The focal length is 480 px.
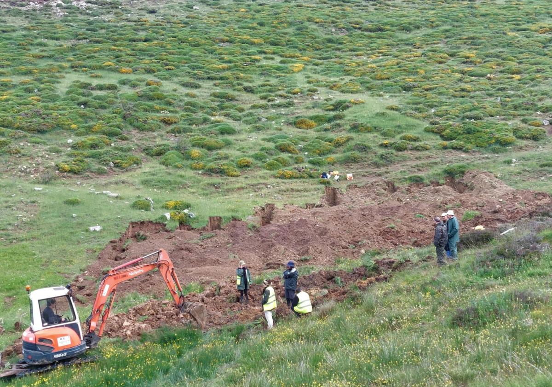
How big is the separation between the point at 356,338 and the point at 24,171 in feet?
85.9

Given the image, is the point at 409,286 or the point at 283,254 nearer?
the point at 409,286

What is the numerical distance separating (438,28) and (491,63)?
23.4 meters

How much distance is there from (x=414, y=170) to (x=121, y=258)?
62.1 ft

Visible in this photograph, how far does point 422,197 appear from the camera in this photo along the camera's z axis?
2652 centimetres

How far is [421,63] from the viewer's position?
2283 inches

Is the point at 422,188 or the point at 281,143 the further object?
the point at 281,143

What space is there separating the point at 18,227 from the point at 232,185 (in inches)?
473

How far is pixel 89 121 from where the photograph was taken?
128ft

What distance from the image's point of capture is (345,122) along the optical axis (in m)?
40.1

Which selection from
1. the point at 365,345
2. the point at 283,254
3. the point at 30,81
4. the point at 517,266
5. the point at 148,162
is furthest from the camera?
the point at 30,81

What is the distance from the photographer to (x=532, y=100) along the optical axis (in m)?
41.2

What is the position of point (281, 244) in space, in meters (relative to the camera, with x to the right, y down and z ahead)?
(0.27, 2.36, 22.30)

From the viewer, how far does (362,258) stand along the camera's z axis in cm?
2025

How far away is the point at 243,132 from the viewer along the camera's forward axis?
129 ft

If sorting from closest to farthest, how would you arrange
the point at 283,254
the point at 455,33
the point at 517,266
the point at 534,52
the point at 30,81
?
1. the point at 517,266
2. the point at 283,254
3. the point at 30,81
4. the point at 534,52
5. the point at 455,33

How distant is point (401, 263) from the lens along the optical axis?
17281 millimetres

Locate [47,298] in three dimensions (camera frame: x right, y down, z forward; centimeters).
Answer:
(-610, 281, 1288)

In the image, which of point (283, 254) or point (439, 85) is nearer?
point (283, 254)

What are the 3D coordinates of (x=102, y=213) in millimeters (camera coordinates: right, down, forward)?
(-9057, 1058, 25250)

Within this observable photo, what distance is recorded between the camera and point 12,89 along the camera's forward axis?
148 ft

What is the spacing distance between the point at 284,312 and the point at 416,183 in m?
17.2

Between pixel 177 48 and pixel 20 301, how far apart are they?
53132 mm
